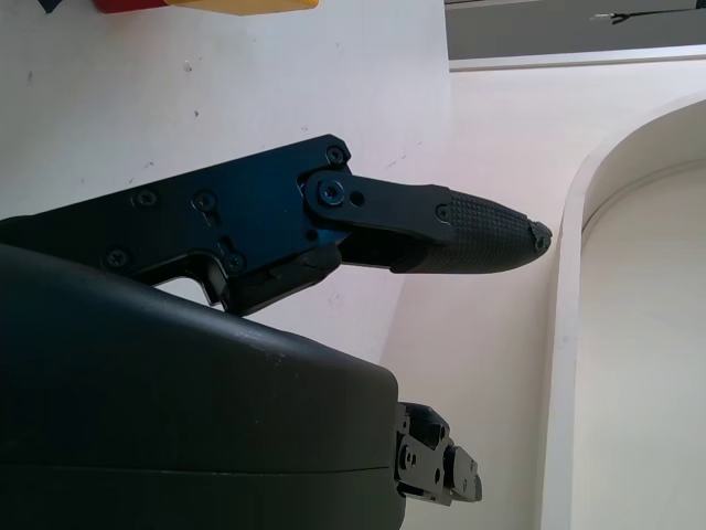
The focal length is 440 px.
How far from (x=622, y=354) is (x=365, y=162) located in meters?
0.429

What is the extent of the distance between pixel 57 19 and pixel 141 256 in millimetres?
162

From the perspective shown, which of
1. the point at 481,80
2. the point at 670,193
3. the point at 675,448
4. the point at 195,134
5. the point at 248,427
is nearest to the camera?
the point at 248,427

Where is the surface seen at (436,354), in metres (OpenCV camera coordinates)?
(0.108, 0.129, 0.633)

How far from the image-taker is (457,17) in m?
0.987

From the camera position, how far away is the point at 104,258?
74mm

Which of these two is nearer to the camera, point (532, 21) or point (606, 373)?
point (606, 373)

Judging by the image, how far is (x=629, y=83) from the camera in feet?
2.534

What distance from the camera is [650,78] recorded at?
765 millimetres

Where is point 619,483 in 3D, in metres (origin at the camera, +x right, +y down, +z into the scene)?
(0.305, 0.257, 0.510)

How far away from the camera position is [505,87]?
2.770 feet

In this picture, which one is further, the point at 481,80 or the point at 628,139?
the point at 481,80

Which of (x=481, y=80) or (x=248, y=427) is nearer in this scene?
(x=248, y=427)

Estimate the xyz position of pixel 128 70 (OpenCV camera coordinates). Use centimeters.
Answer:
(-11.2, -9.4, 20.5)

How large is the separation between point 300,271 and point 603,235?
697 millimetres

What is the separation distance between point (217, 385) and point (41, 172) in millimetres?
166

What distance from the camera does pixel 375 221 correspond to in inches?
3.69

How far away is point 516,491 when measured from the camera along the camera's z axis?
52.4 centimetres

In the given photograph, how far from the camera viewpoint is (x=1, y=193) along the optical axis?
162 millimetres

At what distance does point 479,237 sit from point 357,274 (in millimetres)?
396

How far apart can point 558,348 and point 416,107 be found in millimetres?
377

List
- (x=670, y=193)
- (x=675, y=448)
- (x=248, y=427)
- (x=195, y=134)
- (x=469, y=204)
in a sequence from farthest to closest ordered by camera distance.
(x=670, y=193)
(x=675, y=448)
(x=195, y=134)
(x=469, y=204)
(x=248, y=427)

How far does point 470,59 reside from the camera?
0.892m
